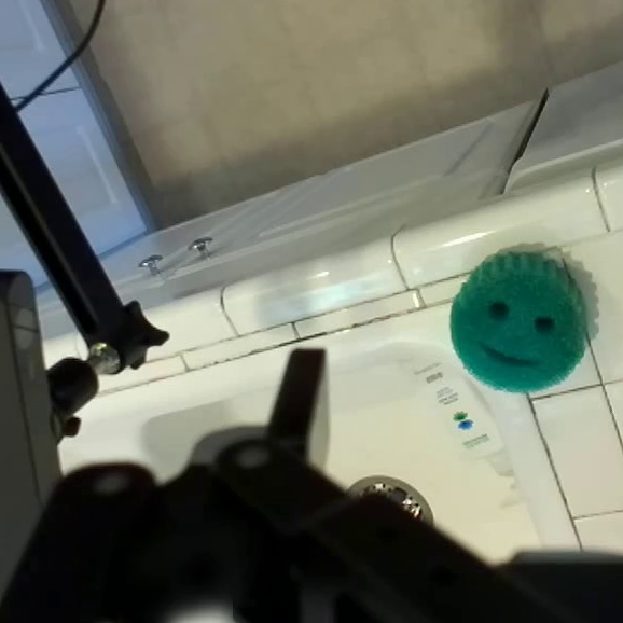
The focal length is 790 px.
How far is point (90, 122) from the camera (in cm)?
153.4
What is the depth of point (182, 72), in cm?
157.7
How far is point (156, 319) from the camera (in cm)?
68.2
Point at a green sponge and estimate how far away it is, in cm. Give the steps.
Location: (518, 328)
Endpoints: (518, 252), (518, 391)
Size in pixels = 391 - 252 = 139 px
Physical size ≈ 10.0 cm
Distance = focal length · physical size / size in pixels = 790 · 10.0 / 139 = 56.8 cm
